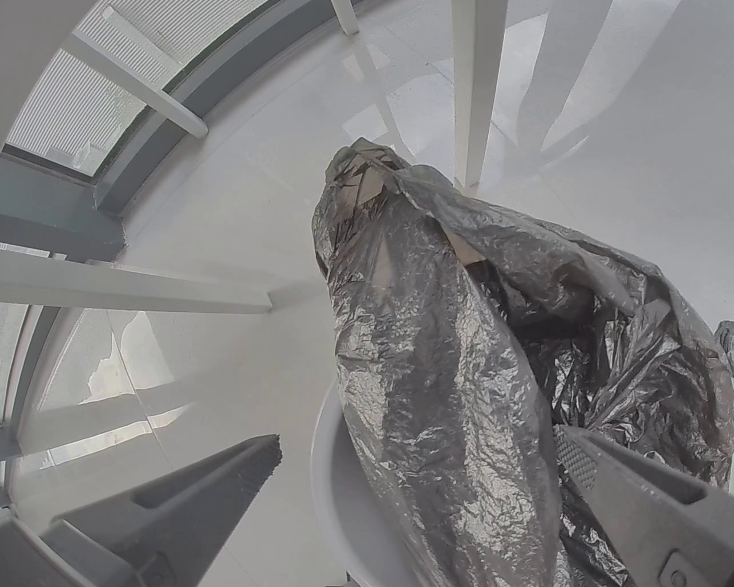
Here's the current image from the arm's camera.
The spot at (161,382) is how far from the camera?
49 cm
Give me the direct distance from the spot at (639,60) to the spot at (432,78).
37 cm
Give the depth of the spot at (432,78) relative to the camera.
37 cm
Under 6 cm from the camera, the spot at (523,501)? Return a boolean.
false
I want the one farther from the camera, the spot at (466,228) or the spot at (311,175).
the spot at (311,175)
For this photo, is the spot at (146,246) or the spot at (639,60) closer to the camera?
the spot at (639,60)
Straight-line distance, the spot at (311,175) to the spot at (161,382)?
45 cm
